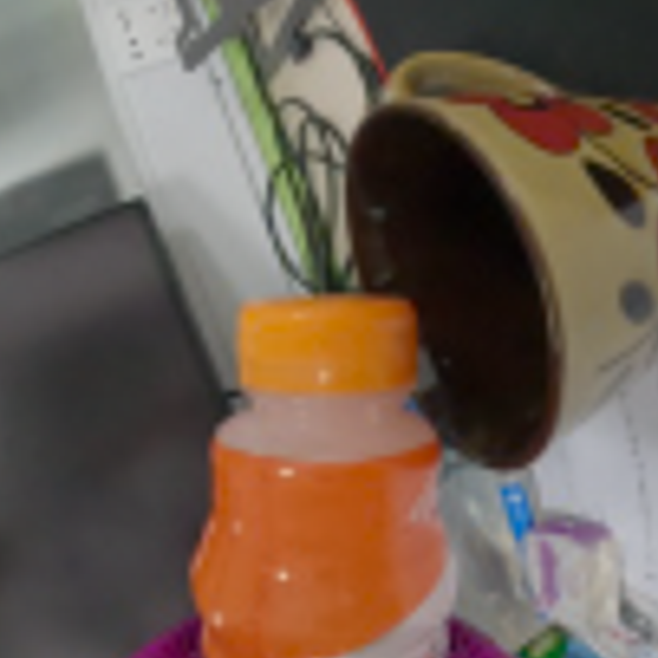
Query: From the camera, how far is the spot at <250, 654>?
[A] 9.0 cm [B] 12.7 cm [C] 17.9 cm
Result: A
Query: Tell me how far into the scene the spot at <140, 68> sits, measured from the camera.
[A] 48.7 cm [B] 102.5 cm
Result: A
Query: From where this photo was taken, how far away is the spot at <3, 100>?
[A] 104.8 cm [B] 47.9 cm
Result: B
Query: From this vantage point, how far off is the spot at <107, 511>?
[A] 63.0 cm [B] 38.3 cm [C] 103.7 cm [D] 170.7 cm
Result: B
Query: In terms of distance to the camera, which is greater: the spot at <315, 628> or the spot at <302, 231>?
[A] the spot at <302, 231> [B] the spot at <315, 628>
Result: A
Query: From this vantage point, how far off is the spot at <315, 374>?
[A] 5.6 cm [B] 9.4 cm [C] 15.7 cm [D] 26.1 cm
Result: B
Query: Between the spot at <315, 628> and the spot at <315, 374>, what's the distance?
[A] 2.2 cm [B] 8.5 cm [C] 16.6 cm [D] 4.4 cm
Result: D
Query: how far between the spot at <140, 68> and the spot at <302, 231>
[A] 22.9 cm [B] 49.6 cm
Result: A
